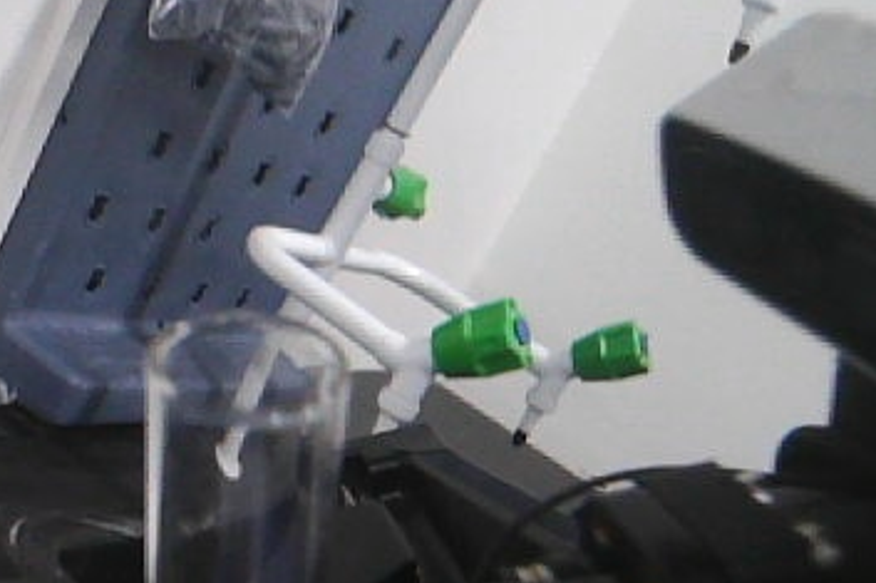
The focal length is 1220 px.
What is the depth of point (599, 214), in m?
1.453
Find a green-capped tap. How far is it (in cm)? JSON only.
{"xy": [485, 343], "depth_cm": 67.0}
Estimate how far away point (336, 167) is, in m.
1.066
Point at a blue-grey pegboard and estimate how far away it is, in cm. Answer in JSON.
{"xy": [165, 157], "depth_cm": 87.7}
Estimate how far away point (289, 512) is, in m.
0.111
